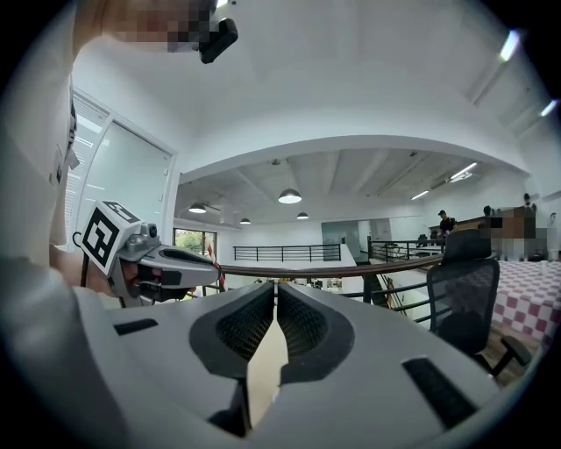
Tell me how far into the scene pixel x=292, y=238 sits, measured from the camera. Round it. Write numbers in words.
Six hundred ninety-one centimetres.
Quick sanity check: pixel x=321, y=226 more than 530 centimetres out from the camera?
Yes.
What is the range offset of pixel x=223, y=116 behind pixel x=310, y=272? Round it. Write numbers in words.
Fifty-six centimetres.
